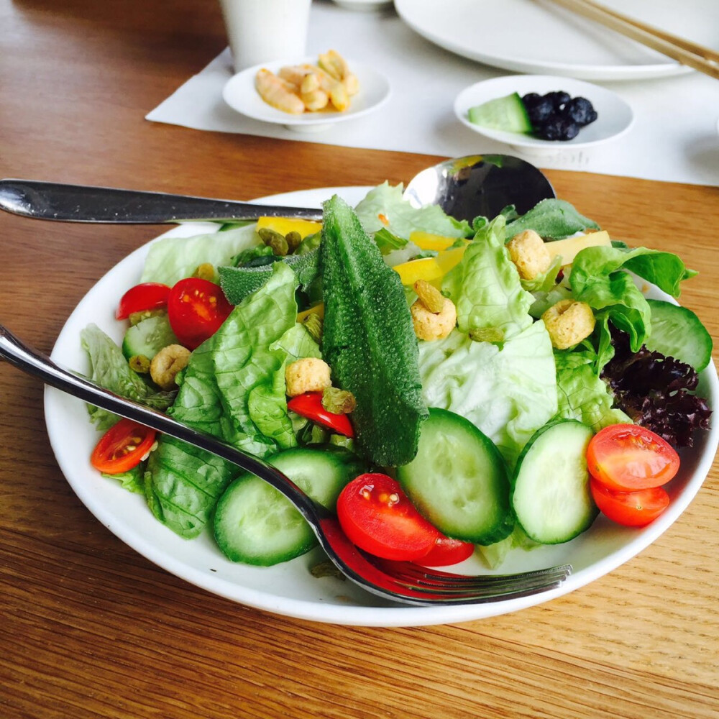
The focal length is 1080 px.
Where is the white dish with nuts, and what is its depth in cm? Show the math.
Pixel: (294, 111)
Edges: (222, 95), (389, 97)
Size in the image = √((389 − 222)² + (97 − 95)²) = 167 px
True size ≈ 9.0 cm
Distance from the camera = focal length × true size / size in the image = 1080 × 9.0 / 167 = 58.2 cm
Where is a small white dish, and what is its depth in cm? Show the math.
Pixel: (542, 85)
Edges: (454, 101), (633, 118)
Size in the image = √((633 − 454)² + (118 − 101)²) = 180 px
True size ≈ 9.5 cm
Distance from the camera = focal length × true size / size in the image = 1080 × 9.5 / 180 = 57.0 cm
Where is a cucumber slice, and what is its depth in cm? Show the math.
Pixel: (273, 513)
Edges: (221, 550), (351, 452)
Size in the image = √((351 − 221)² + (550 − 452)²) = 163 px
True size ≈ 5.1 cm
Distance from the camera = focal length × true size / size in the image = 1080 × 5.1 / 163 = 33.8 cm
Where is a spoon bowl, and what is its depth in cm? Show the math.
Pixel: (479, 186)
Edges: (404, 192), (549, 183)
Size in the image = √((549 − 404)² + (192 − 183)²) = 145 px
True size ≈ 6.5 cm
Distance from the camera = focal length × true size / size in the image = 1080 × 6.5 / 145 = 48.4 cm
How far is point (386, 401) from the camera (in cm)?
35.1
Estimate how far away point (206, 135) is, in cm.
58.2
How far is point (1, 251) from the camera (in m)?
0.495
